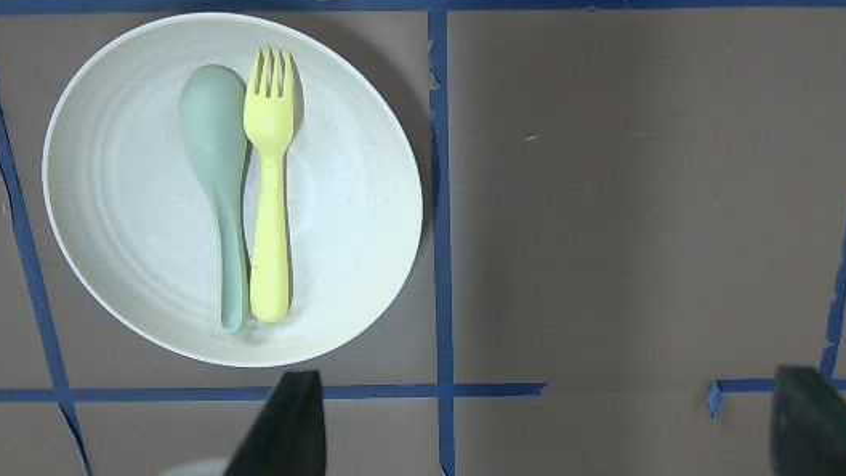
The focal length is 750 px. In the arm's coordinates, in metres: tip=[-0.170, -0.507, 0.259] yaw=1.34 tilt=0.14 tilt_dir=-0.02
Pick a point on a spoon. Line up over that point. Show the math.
Spoon: at (213, 90)
Spot straight below the gripper: (508, 110)
Offset right in the image ~ -0.152 m
Offset up in the image ~ 0.018 m
Image right, in the arm's axes = (cos(yaw), sin(yaw)) = (cos(1.34), sin(1.34)) = (0.229, 0.973)
Image up, in the arm's axes = (-sin(yaw), cos(yaw)) = (-0.973, 0.229)
Move = offset right * image right + offset up * image up = -0.152 * (0.229, 0.973) + 0.018 * (-0.973, 0.229) = (-0.052, -0.144) m
Goal = tip + move = (-0.170, -0.507) + (-0.052, -0.144) = (-0.222, -0.651) m
Distance to move = sqrt((-0.052)**2 + (-0.144)**2) = 0.153 m
Lined up to begin with (within 0.02 m)? 0.153 >= 0.02, so no
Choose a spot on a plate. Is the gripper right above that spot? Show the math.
Plate: at (124, 199)
Spot straight below the gripper: (508, 110)
Offset right in the image ~ -0.214 m
Offset up in the image ~ -0.043 m
Image right, in the arm's axes = (cos(yaw), sin(yaw)) = (cos(1.34), sin(1.34)) = (0.229, 0.973)
Image up, in the arm's axes = (-sin(yaw), cos(yaw)) = (-0.973, 0.229)
Move = offset right * image right + offset up * image up = -0.214 * (0.229, 0.973) + (-0.043) * (-0.973, 0.229) = (-0.007, -0.218) m
Goal = tip + move = (-0.170, -0.507) + (-0.007, -0.218) = (-0.177, -0.725) m
Distance to move = sqrt((-0.007)**2 + (-0.218)**2) = 0.218 m
Lined up (within 0.02 m)? 0.218 >= 0.02, so no
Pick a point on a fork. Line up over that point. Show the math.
Fork: at (271, 87)
Spot straight below the gripper: (508, 110)
Offset right in the image ~ -0.122 m
Offset up in the image ~ 0.018 m
Image right, in the arm's axes = (cos(yaw), sin(yaw)) = (cos(1.34), sin(1.34)) = (0.229, 0.973)
Image up, in the arm's axes = (-sin(yaw), cos(yaw)) = (-0.973, 0.229)
Move = offset right * image right + offset up * image up = -0.122 * (0.229, 0.973) + 0.018 * (-0.973, 0.229) = (-0.045, -0.115) m
Goal = tip + move = (-0.170, -0.507) + (-0.045, -0.115) = (-0.215, -0.622) m
Distance to move = sqrt((-0.045)**2 + (-0.115)**2) = 0.123 m
Lined up to begin with (within 0.02 m)? 0.123 >= 0.02, so no
